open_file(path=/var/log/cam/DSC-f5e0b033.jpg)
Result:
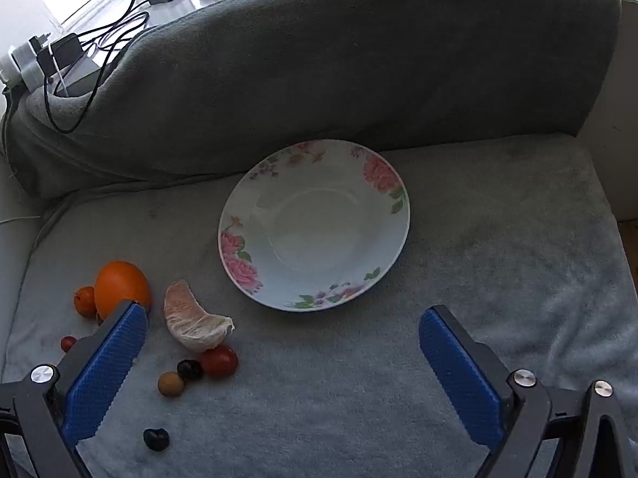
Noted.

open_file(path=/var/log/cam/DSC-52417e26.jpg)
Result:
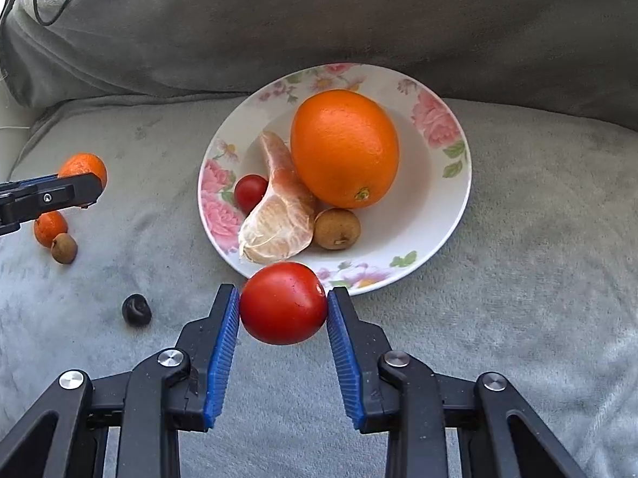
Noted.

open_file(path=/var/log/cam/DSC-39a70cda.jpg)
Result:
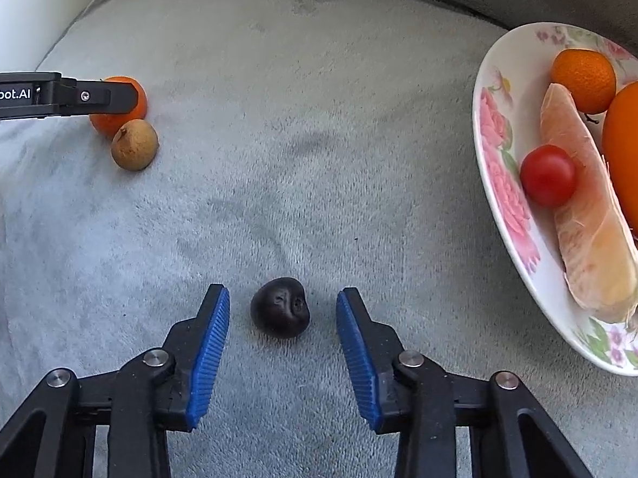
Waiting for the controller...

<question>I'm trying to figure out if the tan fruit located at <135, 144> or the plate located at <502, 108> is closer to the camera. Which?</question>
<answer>the plate</answer>
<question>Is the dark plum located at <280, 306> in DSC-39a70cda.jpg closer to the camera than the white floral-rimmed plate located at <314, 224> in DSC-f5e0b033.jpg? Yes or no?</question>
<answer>yes</answer>
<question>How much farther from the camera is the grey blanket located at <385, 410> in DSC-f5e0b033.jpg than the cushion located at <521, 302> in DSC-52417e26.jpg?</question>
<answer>6 centimetres</answer>
